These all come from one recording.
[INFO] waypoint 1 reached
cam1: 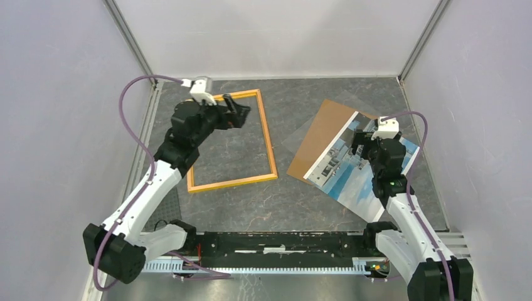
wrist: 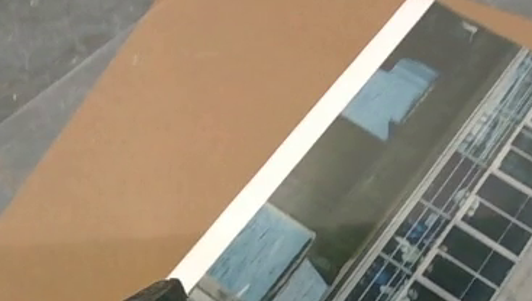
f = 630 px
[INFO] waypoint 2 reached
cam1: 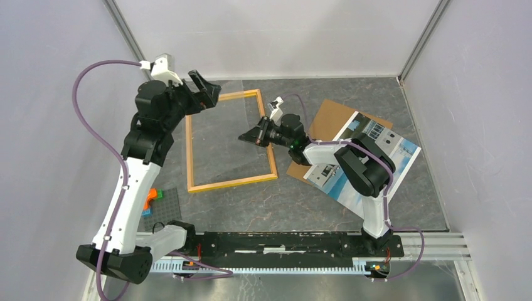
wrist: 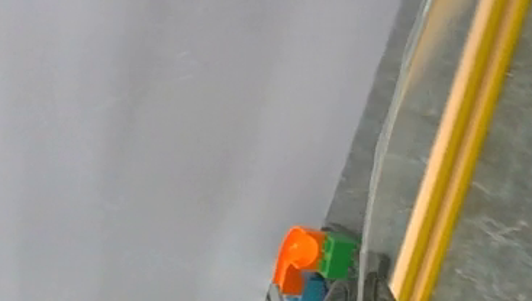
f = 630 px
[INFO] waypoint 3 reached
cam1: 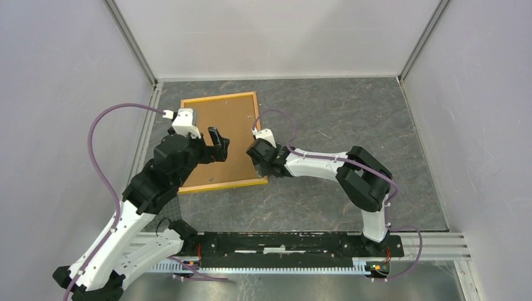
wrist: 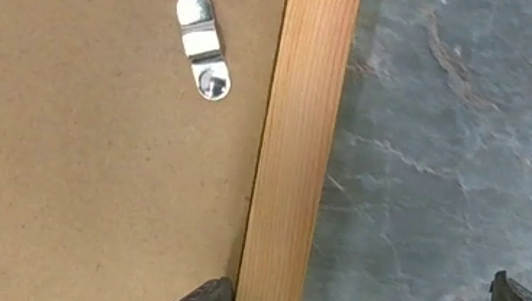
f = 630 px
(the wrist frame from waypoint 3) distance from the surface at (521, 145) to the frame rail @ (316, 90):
0.05 m.
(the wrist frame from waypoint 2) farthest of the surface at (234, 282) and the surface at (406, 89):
The surface at (234, 282).
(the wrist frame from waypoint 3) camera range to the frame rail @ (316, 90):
0.16 m.
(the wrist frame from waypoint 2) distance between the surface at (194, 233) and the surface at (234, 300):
0.10 m.
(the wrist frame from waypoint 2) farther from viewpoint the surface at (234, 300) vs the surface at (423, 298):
The surface at (234, 300).
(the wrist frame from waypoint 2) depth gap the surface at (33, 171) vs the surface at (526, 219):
0.33 m.
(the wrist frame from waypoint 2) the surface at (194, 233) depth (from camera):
0.69 m.
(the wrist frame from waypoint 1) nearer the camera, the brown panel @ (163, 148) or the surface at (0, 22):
The brown panel @ (163, 148).
